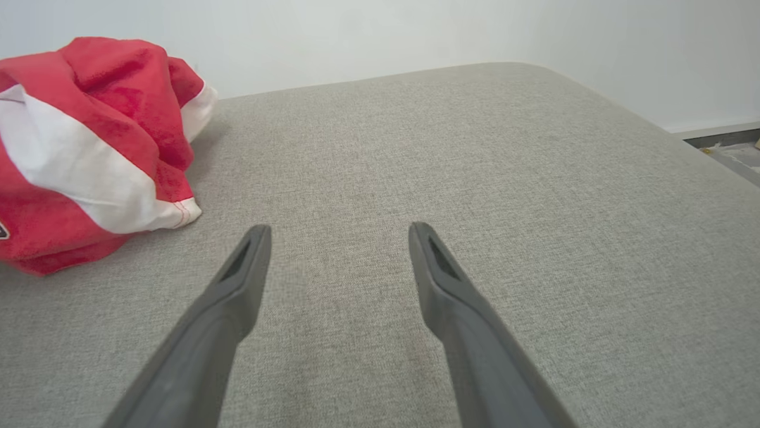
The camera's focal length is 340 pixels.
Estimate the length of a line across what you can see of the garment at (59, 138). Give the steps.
Real span ≈ 14.3 cm
Edge pixels: (48, 274), (67, 45)
Span in the image = √((67 - 48)² + (274 - 45)²) = 230 px
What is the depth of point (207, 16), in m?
0.514
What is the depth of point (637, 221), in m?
0.197
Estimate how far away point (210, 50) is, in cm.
54.2
